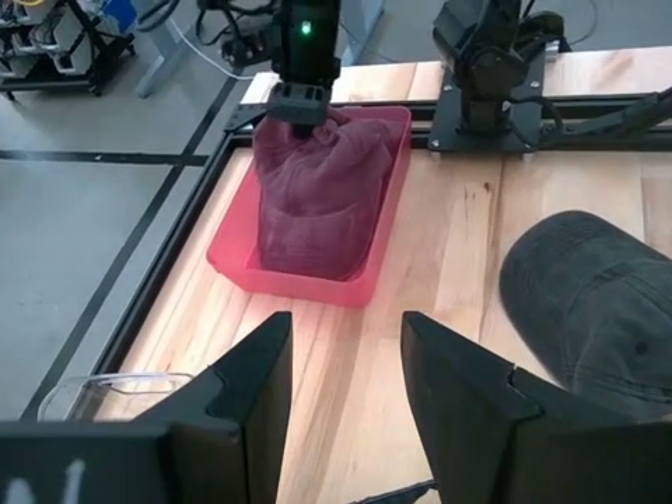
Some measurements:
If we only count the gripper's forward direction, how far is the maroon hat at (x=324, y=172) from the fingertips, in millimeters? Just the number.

370

